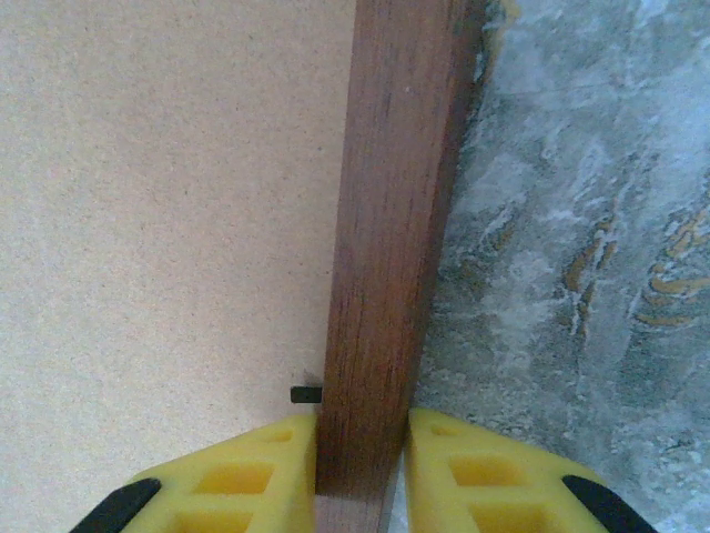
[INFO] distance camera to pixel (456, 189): 7.5 cm.
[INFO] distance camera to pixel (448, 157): 6.7 cm.
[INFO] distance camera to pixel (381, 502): 8.5 cm.
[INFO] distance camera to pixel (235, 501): 5.9 cm.
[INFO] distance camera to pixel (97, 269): 11.3 cm.
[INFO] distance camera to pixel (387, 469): 8.3 cm.
